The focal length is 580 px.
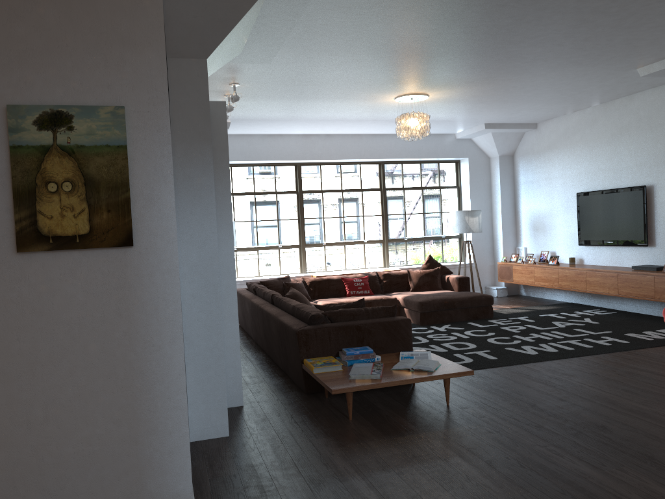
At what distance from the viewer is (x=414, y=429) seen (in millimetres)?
3857

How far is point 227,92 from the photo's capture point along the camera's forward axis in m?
6.57

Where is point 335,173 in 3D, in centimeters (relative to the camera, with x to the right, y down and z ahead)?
(5, -136, 1024)

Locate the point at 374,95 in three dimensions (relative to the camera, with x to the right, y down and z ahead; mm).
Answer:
(518, -1899, 7120)

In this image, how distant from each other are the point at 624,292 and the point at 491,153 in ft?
12.7

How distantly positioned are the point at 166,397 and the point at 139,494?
0.43 metres

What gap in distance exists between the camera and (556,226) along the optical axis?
949 cm

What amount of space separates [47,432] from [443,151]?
8990 millimetres

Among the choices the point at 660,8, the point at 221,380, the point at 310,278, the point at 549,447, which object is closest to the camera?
the point at 549,447

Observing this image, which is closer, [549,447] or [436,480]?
[436,480]

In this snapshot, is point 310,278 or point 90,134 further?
point 310,278

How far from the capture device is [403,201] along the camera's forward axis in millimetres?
10594

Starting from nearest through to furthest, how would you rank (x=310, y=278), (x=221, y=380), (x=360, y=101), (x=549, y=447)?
1. (x=549, y=447)
2. (x=221, y=380)
3. (x=360, y=101)
4. (x=310, y=278)

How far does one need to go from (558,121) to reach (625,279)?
302 centimetres

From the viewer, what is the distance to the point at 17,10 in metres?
2.36

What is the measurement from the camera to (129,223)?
247 centimetres

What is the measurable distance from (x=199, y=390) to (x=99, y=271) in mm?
1631

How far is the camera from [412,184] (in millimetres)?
10675

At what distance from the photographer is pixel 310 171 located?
1010cm

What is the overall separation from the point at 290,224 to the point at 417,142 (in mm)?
2707

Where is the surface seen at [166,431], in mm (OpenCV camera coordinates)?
(-738, 808, 2563)

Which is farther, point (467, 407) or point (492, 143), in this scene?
point (492, 143)

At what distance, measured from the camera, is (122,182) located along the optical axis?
2463mm
